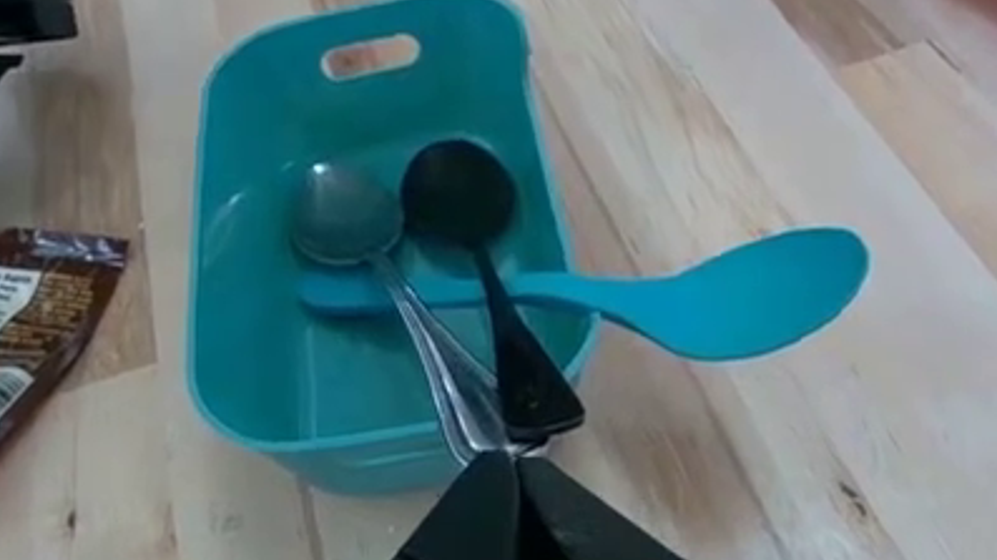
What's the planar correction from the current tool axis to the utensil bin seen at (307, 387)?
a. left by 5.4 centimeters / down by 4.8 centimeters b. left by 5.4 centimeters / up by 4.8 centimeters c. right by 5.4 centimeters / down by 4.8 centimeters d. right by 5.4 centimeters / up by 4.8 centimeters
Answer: a. left by 5.4 centimeters / down by 4.8 centimeters
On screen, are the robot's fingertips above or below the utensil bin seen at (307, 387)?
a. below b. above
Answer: a. below
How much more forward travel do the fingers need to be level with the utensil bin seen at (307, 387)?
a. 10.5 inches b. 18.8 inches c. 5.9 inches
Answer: c. 5.9 inches
